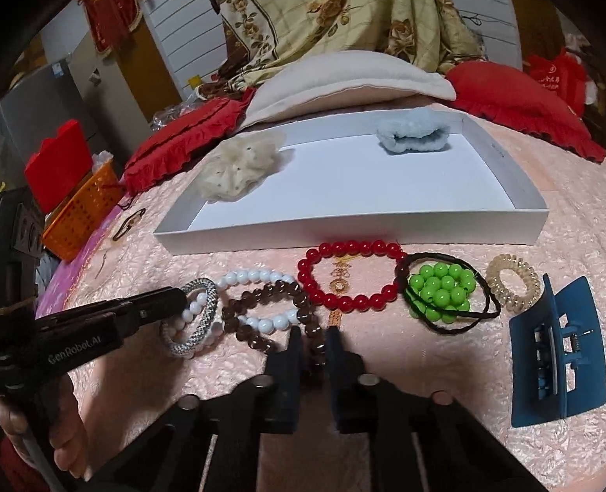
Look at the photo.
Operator: Let me know how far beyond the point at (271, 314) the point at (156, 247) sits along the viewing direction. Roughly is fine. Tell me briefly.
Robot: 10 cm.
Operator: Which has the lower depth value, the point at (205, 431) or the point at (357, 290)? Tell me briefly.
Robot: The point at (205, 431), I think.
Operator: The point at (394, 244) and the point at (459, 298): which is further from the camera? Answer in a sentence.
Robot: That's the point at (394, 244).
Operator: Where along the depth axis is the point at (358, 242), counting from the camera? Roughly is fine. Tell me briefly.
Robot: Estimated at 16 cm.
